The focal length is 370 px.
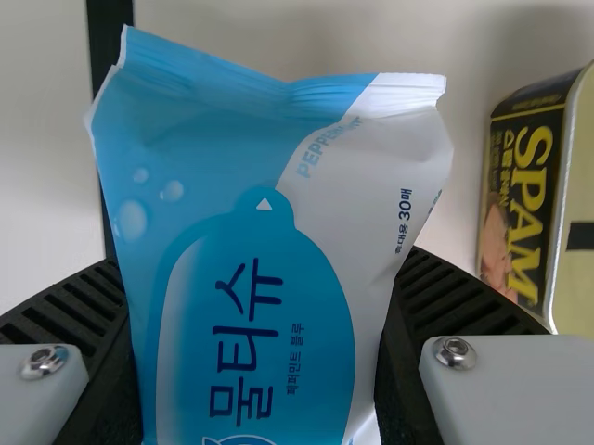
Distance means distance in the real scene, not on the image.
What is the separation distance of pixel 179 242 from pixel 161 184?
0.039ft

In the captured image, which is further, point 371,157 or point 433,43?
point 433,43

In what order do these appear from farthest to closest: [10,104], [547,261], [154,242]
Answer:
1. [10,104]
2. [547,261]
3. [154,242]

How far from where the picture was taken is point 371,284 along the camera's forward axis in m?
0.078

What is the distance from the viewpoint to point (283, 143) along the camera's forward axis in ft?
0.245

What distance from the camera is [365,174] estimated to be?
0.077 metres

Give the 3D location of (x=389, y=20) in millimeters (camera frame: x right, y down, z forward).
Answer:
(39, -86, 154)

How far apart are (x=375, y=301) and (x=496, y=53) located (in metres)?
0.140

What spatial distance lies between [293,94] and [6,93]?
136 mm

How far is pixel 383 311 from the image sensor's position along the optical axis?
0.079 m

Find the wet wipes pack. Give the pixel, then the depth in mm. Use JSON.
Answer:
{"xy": [246, 199], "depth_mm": 73}

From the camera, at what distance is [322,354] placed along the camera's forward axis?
7.6 cm

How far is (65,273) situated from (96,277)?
0.091 m

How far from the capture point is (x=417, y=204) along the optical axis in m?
0.079

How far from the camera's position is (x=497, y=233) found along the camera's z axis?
151 millimetres

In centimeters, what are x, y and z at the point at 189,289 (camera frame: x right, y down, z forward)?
(-2.1, 1.3, 7.2)

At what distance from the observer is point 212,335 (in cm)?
7.2

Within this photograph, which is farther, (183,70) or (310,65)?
(310,65)
